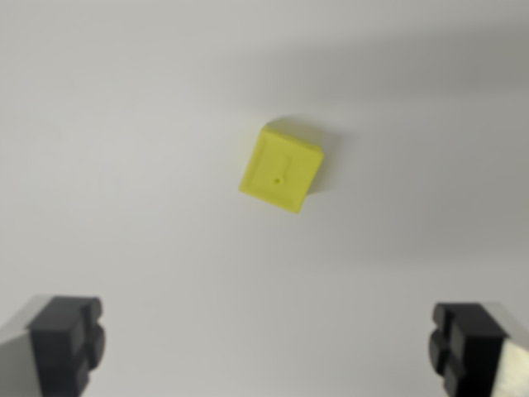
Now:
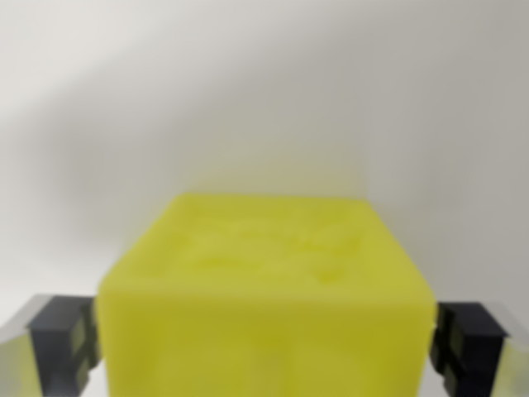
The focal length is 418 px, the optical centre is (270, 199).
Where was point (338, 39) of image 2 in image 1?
[323, 94]
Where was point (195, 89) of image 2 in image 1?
[279, 93]
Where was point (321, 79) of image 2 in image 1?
[315, 103]
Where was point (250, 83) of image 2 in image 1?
[295, 97]
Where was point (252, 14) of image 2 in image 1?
[302, 79]
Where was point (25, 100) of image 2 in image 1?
[231, 78]
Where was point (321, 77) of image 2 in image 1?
[315, 102]
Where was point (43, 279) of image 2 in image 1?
[210, 133]
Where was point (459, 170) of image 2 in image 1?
[345, 143]
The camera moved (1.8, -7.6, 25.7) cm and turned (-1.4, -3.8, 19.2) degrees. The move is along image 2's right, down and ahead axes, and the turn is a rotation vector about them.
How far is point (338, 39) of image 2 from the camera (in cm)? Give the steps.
In image 1: (323, 94)
Lens distortion: small
Corrected for the turn = (323, 94) rotated by (1.4, 3.8, -19.2) degrees = (311, 66)
Shift in x = 311 − 338 = -27 px
Pixels from centre = 311 − 270 = 41 px
Depth = (focal length × move right − pixels from centre × move ahead) / shift = (418 × 1.8 − 41 × 25.7) / (-27) = (752.4 − 1053.7) / (-27) = -301.3 / (-27) = 11.2 cm
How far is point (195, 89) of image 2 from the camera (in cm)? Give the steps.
In image 1: (279, 93)
Lens distortion: small
Corrected for the turn = (279, 93) rotated by (1.4, 3.8, -19.2) degrees = (269, 81)
Shift in x = 269 − 195 = 74 px
Pixels from centre = 269 − 270 = -1 px
Depth = (focal length × move right − pixels from centre × move ahead) / shift = (418 × 1.8 − (-1) × 25.7) / 74 = (752.4 − (-25.7)) / 74 = 778.1 / 74 = 10.5 cm
